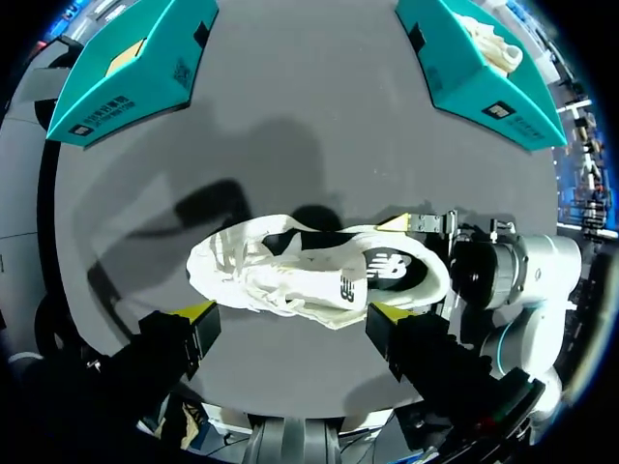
| the point at (453, 117) depth estimate | 9.3 inches |
| closer to camera (the point at (131, 218) vs the point at (416, 251)) | The point at (416, 251) |
| range to the point at (194, 168) | 10.1 inches |
| range to the point at (412, 187) | 10.0 inches |
| the point at (192, 277) distance from viewpoint | 8.5 inches |
| 3D dist the point at (416, 251) to the point at (360, 59) | 11.9 inches |
| the point at (360, 59) camera range | 9.1 inches |
